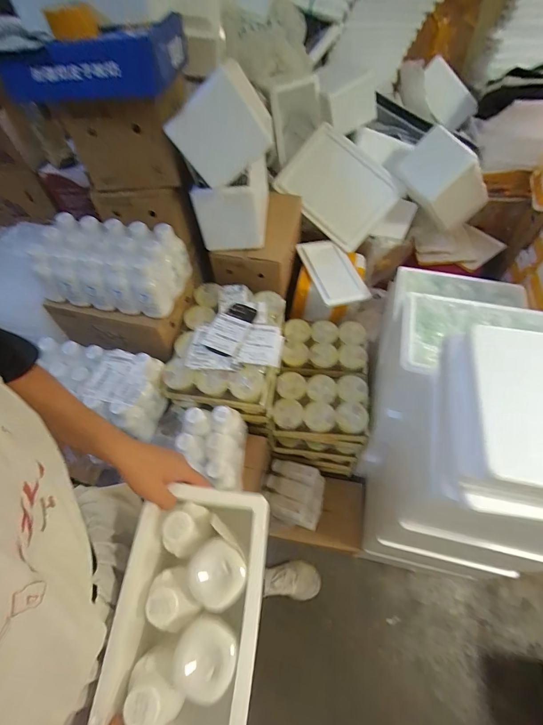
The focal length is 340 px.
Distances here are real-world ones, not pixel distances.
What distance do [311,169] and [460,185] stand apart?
1.645 ft

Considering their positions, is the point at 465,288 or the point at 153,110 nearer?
the point at 153,110

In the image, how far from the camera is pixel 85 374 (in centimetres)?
84.6

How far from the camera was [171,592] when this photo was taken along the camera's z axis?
0.41 metres

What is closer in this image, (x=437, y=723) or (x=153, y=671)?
(x=153, y=671)

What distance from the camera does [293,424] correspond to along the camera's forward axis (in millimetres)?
932

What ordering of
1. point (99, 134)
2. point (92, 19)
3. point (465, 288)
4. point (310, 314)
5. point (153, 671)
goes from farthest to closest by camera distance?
point (310, 314) > point (465, 288) > point (99, 134) > point (92, 19) > point (153, 671)

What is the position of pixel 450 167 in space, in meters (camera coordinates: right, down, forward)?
(0.553, -0.604, 1.053)

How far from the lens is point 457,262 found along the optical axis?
1.34 m

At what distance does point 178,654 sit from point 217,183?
3.002ft

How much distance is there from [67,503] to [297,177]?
4.139 feet

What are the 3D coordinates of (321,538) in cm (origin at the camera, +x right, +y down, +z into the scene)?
(16.2, 56.3, 109.2)

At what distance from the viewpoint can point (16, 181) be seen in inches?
38.21

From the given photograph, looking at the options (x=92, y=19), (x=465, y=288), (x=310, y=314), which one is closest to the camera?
(x=92, y=19)

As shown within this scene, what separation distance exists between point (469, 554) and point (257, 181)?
41.77 inches

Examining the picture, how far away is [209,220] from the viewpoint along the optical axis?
926 mm

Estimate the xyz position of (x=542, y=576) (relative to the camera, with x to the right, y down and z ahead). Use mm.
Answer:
(908, 714, 1140)

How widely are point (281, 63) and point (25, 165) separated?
85.2cm

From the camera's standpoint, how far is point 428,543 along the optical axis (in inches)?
32.87

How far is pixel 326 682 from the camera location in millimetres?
1058

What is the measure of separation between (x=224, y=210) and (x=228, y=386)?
0.46m

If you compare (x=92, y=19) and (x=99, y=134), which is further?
(x=99, y=134)

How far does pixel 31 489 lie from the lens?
0.946 feet
